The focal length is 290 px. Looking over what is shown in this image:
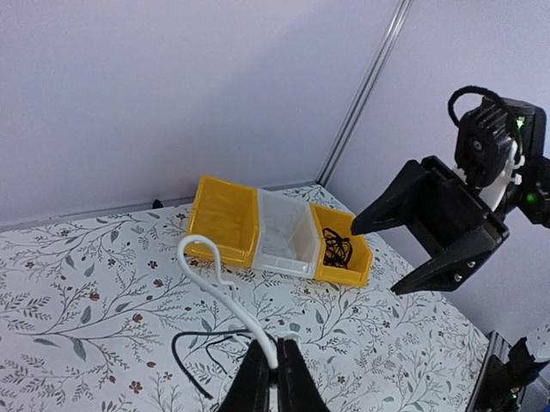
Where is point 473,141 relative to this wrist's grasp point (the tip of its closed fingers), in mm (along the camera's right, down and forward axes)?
(139, -94, 75)

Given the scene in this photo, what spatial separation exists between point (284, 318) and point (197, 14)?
0.53 metres

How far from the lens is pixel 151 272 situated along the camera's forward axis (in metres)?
0.44

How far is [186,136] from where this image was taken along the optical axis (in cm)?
55.9

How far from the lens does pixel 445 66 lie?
0.64m

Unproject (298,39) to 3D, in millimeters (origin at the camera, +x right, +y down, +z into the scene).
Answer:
(57, -352, 568)

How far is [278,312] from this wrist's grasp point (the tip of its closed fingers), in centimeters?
39.9

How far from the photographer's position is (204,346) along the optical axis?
0.37 m

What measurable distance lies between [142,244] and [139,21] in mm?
373

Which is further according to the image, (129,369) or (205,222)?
(205,222)

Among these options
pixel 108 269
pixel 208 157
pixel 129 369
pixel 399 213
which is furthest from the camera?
pixel 208 157

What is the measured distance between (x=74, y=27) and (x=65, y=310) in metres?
0.40

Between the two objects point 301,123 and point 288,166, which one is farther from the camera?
point 288,166

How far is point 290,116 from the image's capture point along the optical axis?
711mm

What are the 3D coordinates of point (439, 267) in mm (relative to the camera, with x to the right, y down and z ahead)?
(119, 47, 182)

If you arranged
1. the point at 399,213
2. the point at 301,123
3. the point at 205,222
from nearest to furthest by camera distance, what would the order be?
the point at 399,213 → the point at 205,222 → the point at 301,123

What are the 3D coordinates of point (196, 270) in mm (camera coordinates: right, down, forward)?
(-130, 118, 481)

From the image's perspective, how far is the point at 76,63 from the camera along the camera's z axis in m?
0.34

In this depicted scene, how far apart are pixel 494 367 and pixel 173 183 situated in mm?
867

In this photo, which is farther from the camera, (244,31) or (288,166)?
(288,166)

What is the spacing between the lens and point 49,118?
1.166 feet

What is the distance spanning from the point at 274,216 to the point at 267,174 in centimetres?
18.3

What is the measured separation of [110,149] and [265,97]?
1.134 feet

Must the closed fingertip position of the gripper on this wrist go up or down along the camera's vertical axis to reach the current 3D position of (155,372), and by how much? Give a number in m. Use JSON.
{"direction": "down", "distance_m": 0.168}

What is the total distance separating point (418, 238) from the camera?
252 mm

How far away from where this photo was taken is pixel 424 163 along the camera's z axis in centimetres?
23.6

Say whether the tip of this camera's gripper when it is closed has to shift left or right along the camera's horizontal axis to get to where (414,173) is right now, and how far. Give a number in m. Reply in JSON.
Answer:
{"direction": "right", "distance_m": 0.119}
